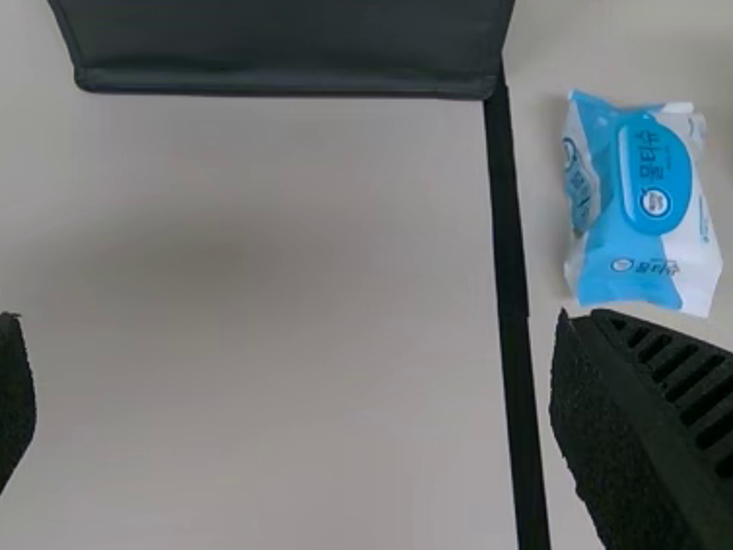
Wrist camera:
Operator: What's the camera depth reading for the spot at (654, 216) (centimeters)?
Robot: 44.3
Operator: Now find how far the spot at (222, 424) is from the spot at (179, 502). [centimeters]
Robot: 4.8
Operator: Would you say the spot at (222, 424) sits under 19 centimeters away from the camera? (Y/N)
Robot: N.
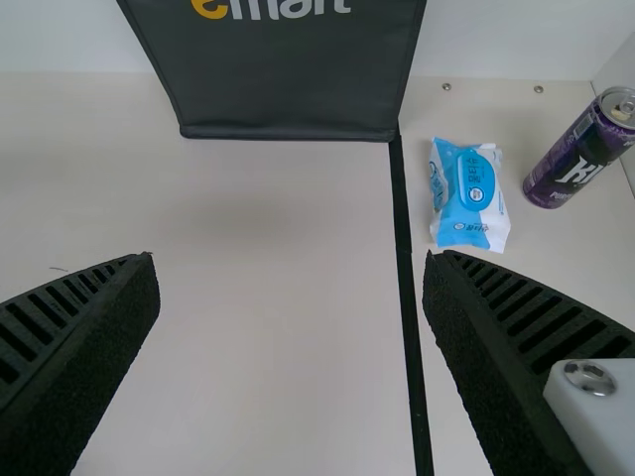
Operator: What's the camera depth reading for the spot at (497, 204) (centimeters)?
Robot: 43.9
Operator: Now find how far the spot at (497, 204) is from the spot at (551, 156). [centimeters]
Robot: 9.0
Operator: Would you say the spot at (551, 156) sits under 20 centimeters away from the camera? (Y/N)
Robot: N.
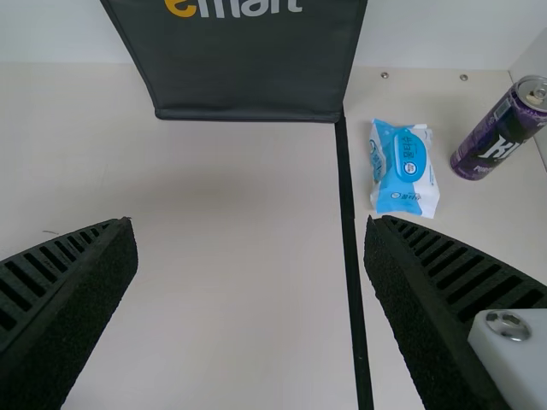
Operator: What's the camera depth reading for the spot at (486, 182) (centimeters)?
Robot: 49.6
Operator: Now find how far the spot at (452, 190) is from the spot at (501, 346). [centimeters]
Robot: 48.8
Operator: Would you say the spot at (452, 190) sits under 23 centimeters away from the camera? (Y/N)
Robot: N.
